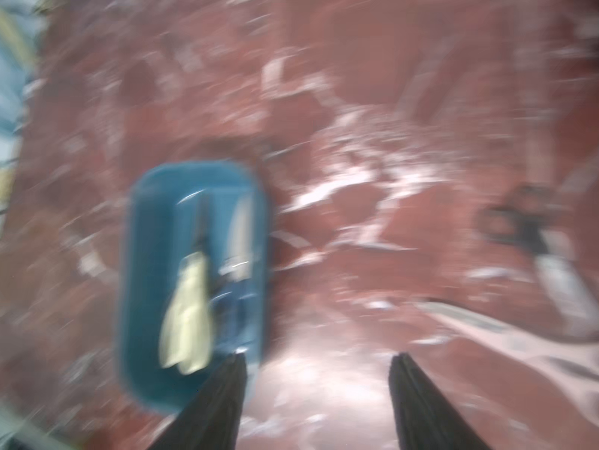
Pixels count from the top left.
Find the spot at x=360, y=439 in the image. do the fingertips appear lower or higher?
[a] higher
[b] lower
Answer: a
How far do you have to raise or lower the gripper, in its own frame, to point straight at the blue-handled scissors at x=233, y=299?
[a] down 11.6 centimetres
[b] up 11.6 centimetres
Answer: a
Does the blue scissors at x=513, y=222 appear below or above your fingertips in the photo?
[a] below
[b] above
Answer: b
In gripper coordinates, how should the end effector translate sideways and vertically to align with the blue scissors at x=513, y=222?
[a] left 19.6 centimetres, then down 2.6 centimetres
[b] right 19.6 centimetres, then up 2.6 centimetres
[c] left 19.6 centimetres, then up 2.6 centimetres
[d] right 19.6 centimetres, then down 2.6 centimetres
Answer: d
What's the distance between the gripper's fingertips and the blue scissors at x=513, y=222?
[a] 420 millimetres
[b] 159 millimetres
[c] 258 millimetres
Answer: c
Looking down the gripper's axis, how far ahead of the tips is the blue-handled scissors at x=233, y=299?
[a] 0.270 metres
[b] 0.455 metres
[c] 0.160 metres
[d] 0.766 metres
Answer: c
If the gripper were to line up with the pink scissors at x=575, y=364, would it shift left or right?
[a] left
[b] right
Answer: b
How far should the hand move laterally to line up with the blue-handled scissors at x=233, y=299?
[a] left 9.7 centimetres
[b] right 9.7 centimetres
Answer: a
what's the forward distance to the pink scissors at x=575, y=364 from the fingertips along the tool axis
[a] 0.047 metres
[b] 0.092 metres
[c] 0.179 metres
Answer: b
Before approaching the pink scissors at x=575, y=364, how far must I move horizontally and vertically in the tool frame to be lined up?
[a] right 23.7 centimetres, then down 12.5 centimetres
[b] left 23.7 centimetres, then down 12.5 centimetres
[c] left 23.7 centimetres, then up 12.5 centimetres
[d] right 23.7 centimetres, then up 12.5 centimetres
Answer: a
